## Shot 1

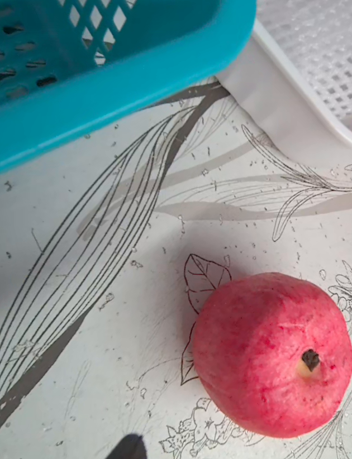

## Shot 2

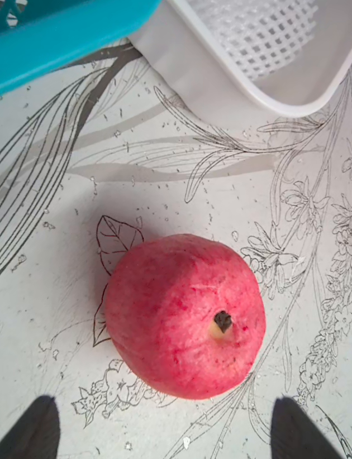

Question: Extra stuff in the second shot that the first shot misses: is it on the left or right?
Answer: right

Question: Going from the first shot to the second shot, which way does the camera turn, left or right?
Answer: right

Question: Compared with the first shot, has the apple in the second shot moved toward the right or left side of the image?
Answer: left

